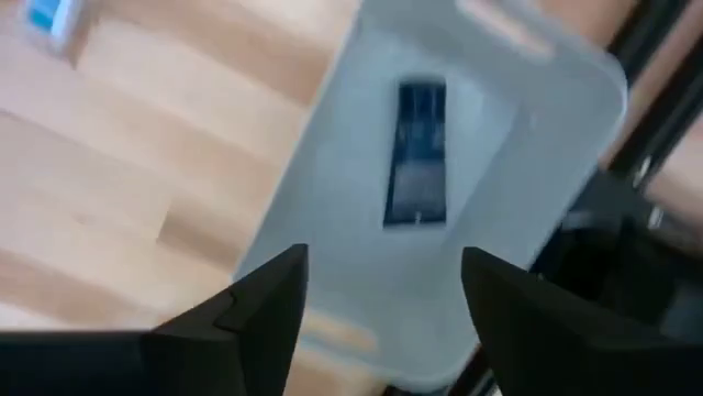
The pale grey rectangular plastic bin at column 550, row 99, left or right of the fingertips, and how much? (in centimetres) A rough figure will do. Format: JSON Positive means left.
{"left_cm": -10}
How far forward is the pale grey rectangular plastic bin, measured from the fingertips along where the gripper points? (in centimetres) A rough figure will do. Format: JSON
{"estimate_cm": 11}
